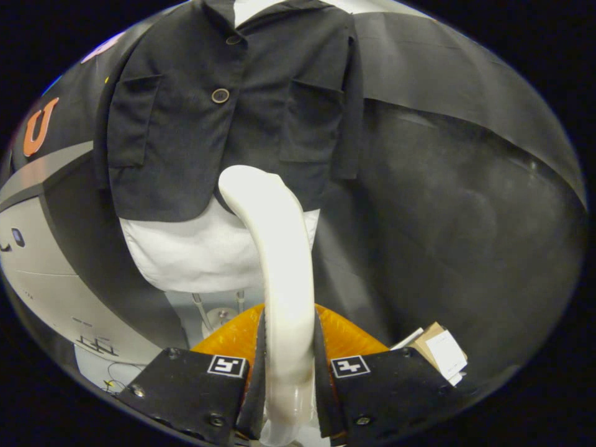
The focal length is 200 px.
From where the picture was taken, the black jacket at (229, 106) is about 19.5 centimeters away.
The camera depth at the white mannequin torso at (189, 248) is 28.3 centimeters.
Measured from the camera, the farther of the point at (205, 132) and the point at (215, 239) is the point at (215, 239).
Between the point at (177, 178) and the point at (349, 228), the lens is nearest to the point at (177, 178).
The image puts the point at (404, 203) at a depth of 50.3 centimeters.
